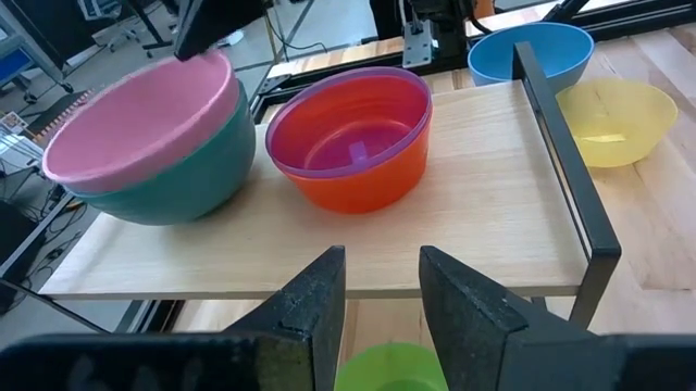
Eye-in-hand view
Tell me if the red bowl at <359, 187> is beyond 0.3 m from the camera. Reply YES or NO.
NO.
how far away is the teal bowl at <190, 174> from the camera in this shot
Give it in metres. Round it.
0.23
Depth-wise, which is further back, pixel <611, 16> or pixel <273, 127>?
pixel <611, 16>
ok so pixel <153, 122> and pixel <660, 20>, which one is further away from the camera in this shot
pixel <660, 20>
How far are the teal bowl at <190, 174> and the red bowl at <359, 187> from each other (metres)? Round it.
0.11
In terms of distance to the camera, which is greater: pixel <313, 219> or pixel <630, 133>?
pixel <630, 133>
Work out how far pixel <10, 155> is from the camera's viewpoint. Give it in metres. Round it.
2.74
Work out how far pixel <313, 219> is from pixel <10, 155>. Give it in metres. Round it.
3.65
